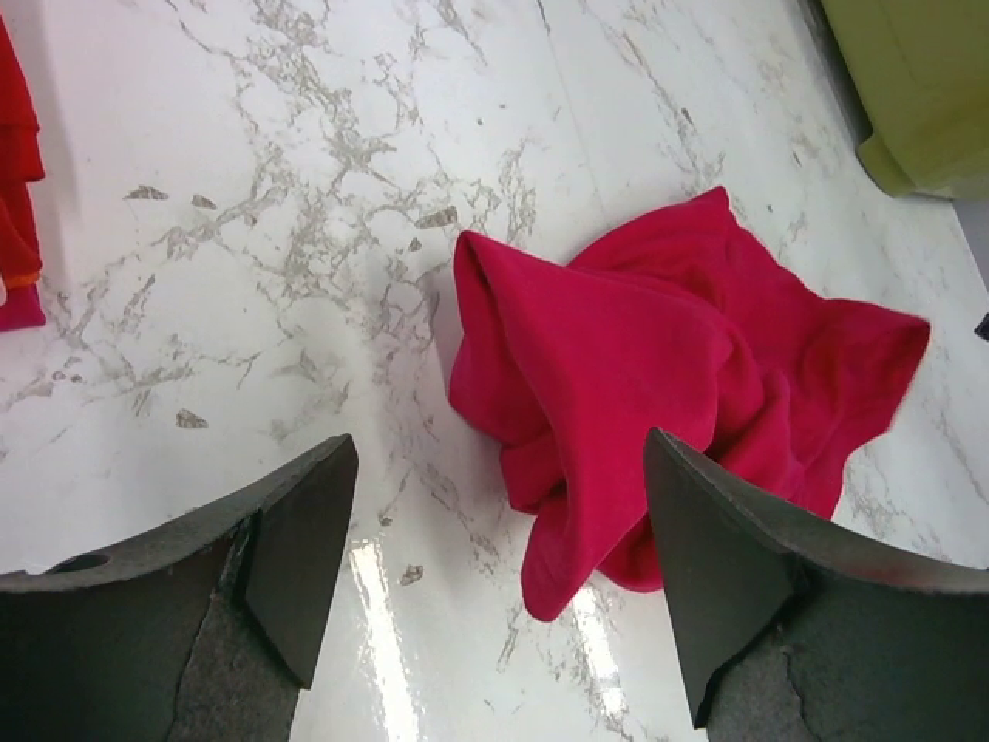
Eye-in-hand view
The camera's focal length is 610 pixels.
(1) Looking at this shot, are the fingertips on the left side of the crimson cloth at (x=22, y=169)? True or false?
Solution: False
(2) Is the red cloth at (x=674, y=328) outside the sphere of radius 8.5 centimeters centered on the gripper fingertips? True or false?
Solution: True
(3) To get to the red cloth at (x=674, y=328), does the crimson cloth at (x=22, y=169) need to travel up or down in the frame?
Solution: down
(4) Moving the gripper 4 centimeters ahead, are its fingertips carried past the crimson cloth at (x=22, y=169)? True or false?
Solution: False
